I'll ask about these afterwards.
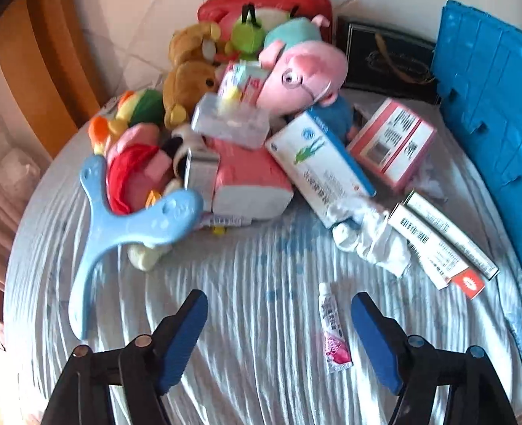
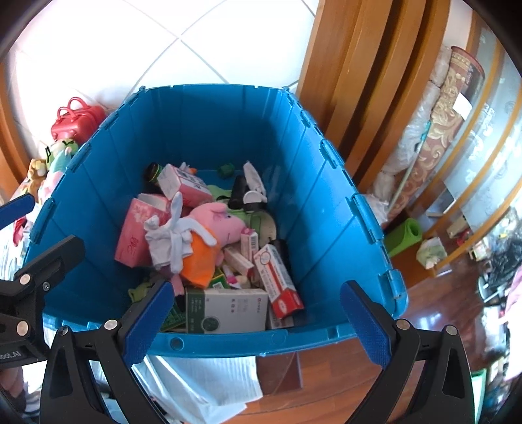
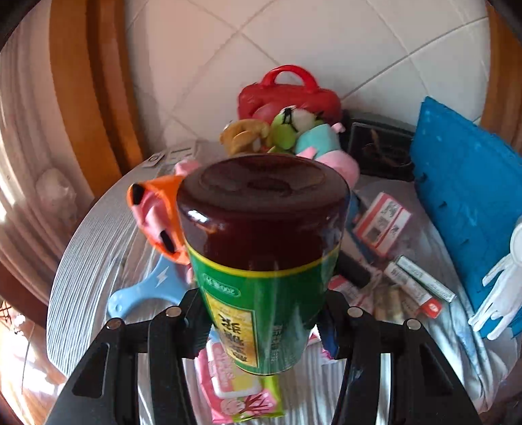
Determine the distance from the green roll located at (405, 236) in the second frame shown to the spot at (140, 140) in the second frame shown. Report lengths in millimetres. about 1260 mm
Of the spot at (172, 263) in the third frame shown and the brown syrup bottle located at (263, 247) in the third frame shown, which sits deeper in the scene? the spot at (172, 263) in the third frame shown
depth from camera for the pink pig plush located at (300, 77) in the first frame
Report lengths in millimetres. about 237 mm
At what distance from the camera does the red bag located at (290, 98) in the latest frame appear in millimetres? about 482 mm
